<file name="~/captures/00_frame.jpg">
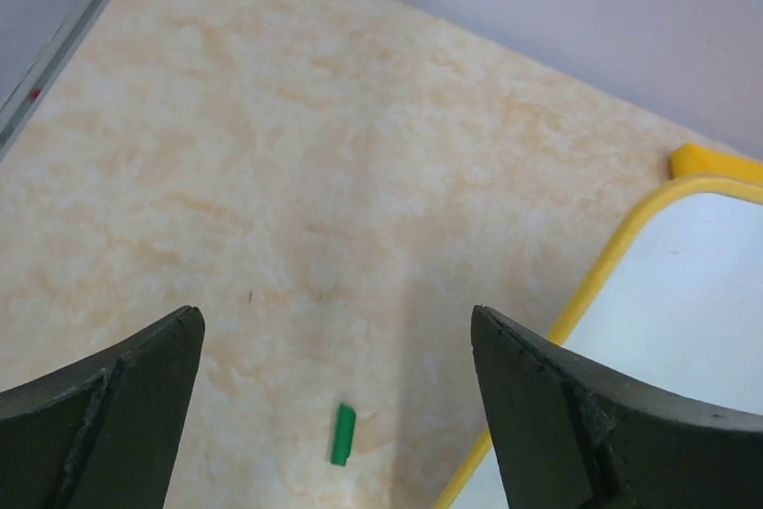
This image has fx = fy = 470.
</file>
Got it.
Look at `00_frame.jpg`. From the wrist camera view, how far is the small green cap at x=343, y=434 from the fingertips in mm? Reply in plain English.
Straight-line range from the fingertips to the small green cap at x=343, y=434: 220 millimetres.
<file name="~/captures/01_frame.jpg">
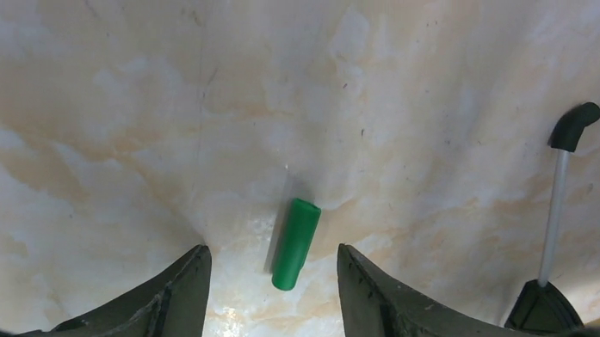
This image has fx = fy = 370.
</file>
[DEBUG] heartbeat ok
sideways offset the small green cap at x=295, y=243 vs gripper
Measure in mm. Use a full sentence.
The side-to-side move that centers the gripper on the small green cap at x=295, y=243 is 9 millimetres to the right.
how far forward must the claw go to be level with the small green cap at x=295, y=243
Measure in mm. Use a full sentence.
The remaining forward travel before the fingers are even with the small green cap at x=295, y=243 is 7 millimetres.
